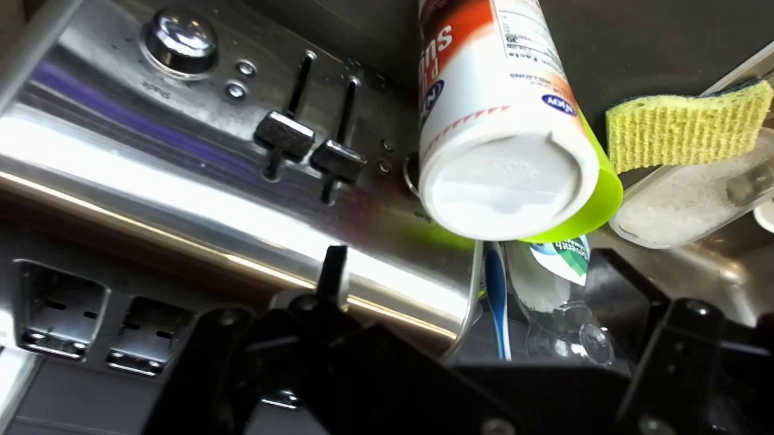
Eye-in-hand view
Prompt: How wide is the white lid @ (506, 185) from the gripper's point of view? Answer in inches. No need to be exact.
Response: 3 in.

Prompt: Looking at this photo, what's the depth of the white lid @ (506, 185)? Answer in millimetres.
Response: 200 mm.

